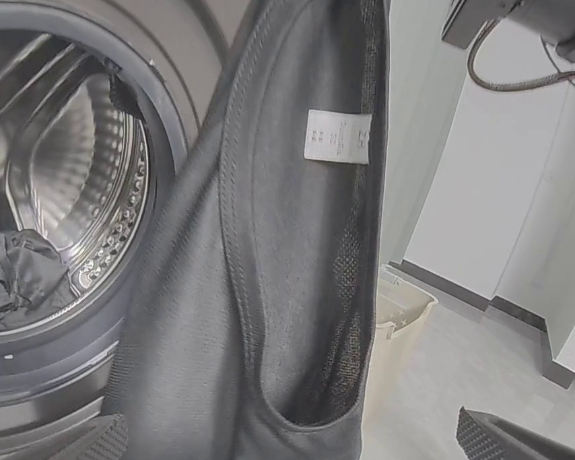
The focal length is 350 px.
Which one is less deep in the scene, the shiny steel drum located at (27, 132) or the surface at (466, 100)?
Between the shiny steel drum located at (27, 132) and the surface at (466, 100), the one that comes first in depth is the shiny steel drum located at (27, 132).
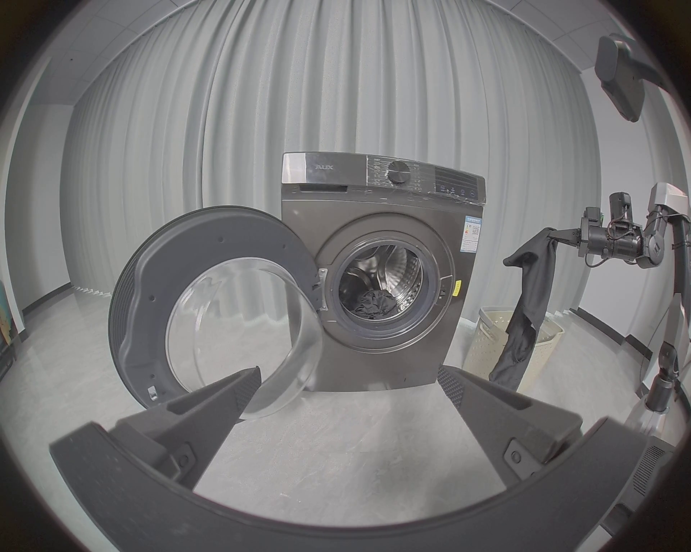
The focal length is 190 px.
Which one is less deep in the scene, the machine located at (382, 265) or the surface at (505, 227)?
Between the machine located at (382, 265) and the surface at (505, 227), the one that comes first in depth is the machine located at (382, 265).
